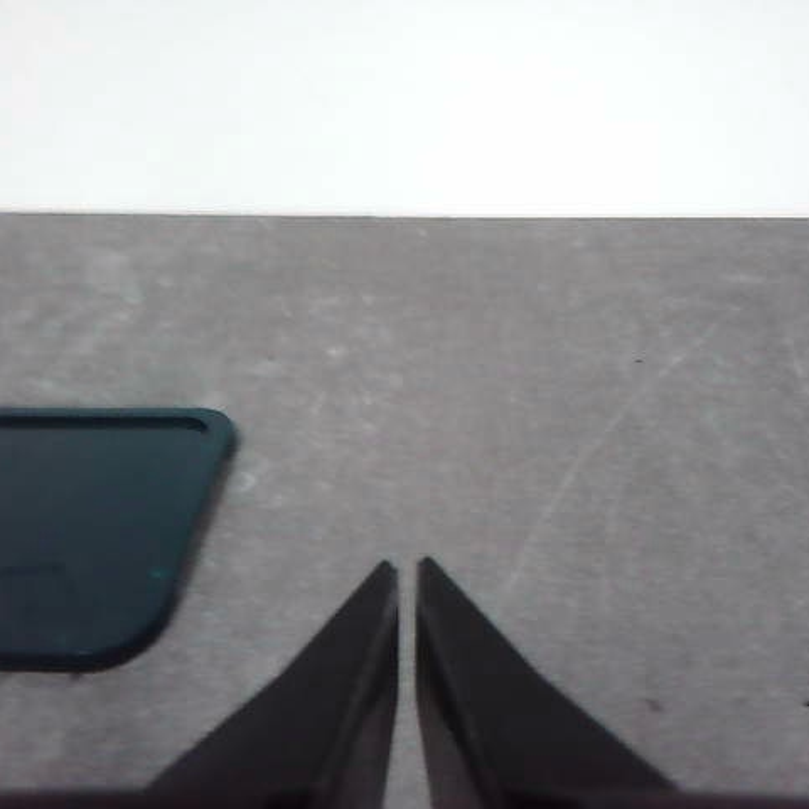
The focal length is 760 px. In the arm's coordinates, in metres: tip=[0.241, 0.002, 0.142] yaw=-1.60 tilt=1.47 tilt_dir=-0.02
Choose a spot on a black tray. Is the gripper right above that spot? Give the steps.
Black tray: pixel (9, 530)
Going straight down, the gripper lands: below the picture
Offset right in the picture ≈ -0.173 m
Offset up in the picture ≈ 0.165 m
Picture right, in the arm's axes = (cos(yaw), sin(yaw)) = (cos(-1.60), sin(-1.60)) = (-0.029, -1.000)
Picture up, in the arm's axes = (-sin(yaw), cos(yaw)) = (1.000, -0.029)
Move = offset right × picture right + offset up × picture up = -0.173 × (-0.029, -1.000) + 0.165 × (1.000, -0.029) = (0.170, 0.168) m
Target = tip + move = (0.241, 0.002) + (0.170, 0.168) = (0.411, 0.170) m
Length of the move = √(0.170² + 0.168²) = 0.239 m
Lined up (within 0.02 m)? 0.239 ≥ 0.02, so no
